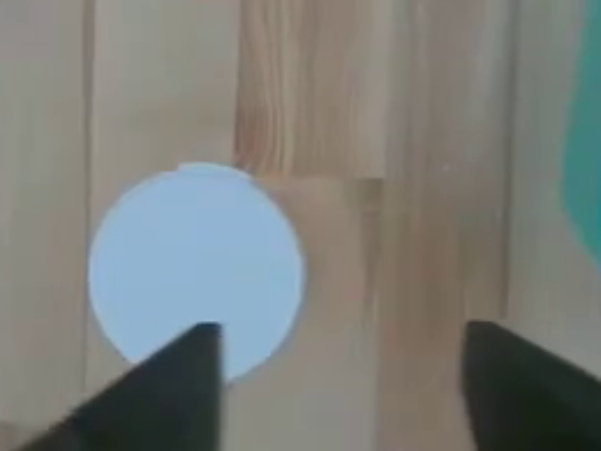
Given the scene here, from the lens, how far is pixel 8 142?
0.758ft

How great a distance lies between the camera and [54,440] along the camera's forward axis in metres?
0.068

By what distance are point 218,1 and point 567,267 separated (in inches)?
5.08

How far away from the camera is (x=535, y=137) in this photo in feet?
0.717

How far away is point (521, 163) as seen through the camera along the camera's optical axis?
219 millimetres

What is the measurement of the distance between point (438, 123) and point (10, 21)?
135 millimetres

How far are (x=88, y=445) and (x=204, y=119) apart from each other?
16.8 cm

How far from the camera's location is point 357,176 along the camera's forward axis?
0.732 ft

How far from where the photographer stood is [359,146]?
8.77 inches

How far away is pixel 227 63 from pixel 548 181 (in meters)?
0.100

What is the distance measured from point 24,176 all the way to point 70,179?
0.59 inches

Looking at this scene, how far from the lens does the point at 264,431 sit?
0.751 feet

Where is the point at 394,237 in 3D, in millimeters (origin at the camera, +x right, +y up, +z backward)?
(27, -3, -223)

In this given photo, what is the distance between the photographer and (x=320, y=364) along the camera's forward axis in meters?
0.227

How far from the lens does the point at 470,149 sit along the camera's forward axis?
220 millimetres

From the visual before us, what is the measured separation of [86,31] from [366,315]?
4.79 inches

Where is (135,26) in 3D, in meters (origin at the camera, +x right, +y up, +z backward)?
(-0.051, 0.061, -0.226)

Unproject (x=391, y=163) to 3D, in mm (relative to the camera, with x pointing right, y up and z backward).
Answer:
(27, 18, -222)
